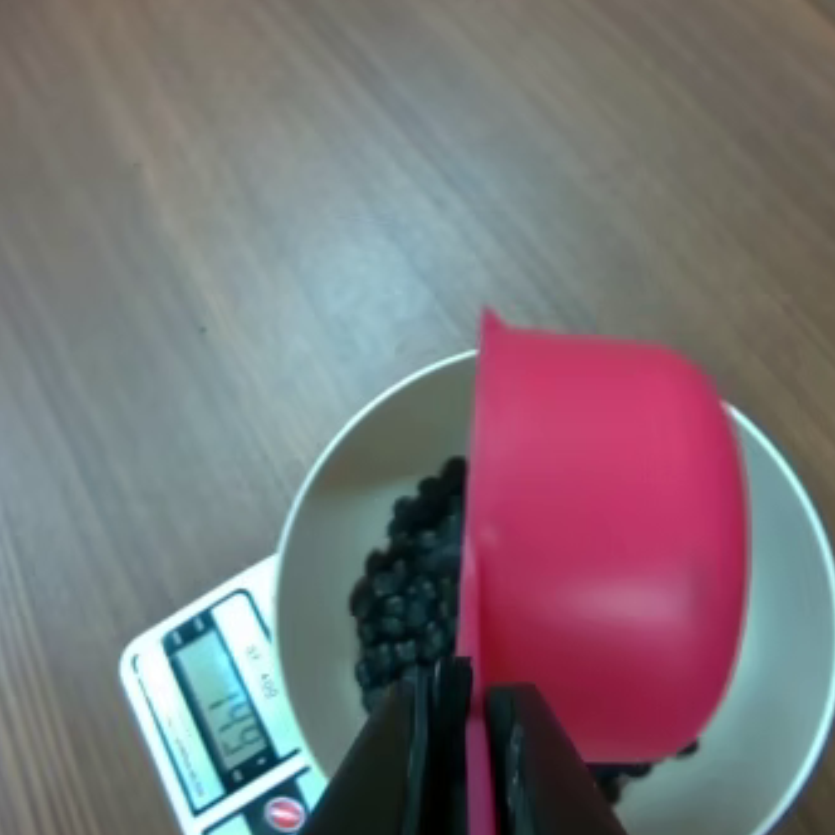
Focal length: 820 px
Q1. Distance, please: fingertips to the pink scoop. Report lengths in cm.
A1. 4.9

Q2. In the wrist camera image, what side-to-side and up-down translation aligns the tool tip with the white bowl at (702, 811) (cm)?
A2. right: 7.0 and down: 13.4

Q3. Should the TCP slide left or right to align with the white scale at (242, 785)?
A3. left

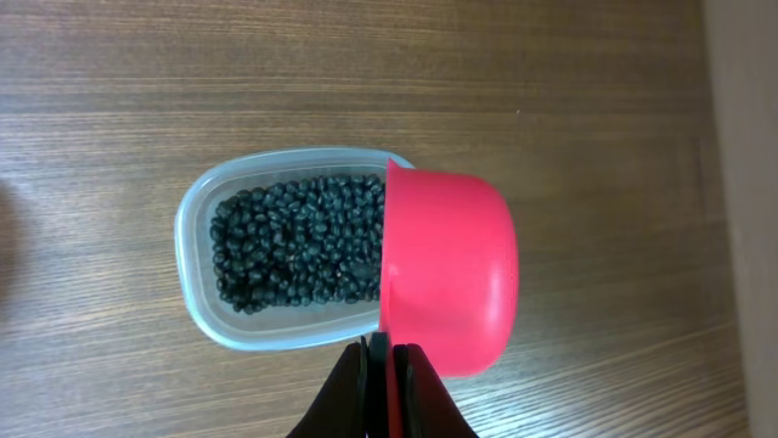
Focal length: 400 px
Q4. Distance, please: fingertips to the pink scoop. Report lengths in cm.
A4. 4.8

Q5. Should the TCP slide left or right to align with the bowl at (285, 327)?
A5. left

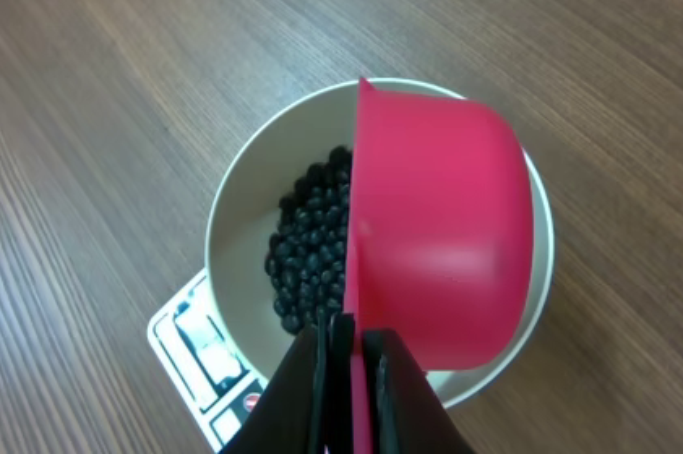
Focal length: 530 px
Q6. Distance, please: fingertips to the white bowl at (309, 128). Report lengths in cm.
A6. 21.4

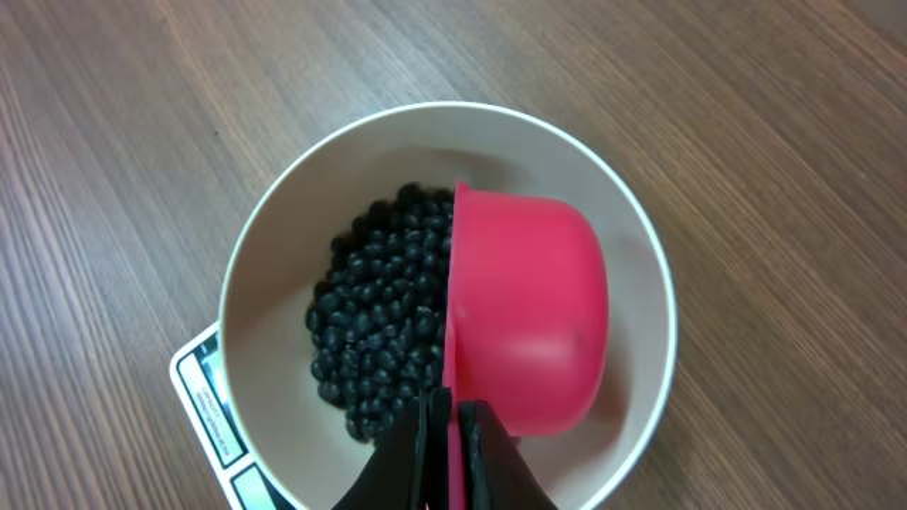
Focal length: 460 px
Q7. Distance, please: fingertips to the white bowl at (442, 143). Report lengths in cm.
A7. 13.9

